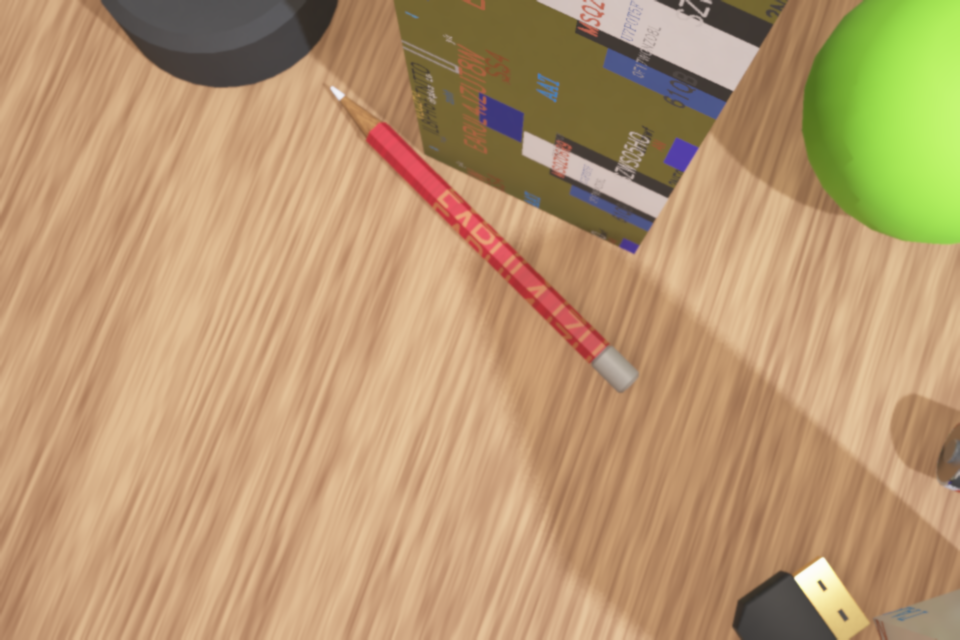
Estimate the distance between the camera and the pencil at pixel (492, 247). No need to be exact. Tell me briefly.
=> Maybe 32 centimeters.
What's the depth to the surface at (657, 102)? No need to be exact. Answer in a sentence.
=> I'd say 22 centimeters.
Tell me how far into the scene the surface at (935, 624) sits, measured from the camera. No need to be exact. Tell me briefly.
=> Maybe 28 centimeters.
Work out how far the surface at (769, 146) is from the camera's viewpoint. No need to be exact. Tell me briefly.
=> 34 centimeters or so.
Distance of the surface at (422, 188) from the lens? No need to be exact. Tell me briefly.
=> 33 centimeters or so.
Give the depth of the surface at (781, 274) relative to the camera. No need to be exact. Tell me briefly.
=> 33 centimeters or so.
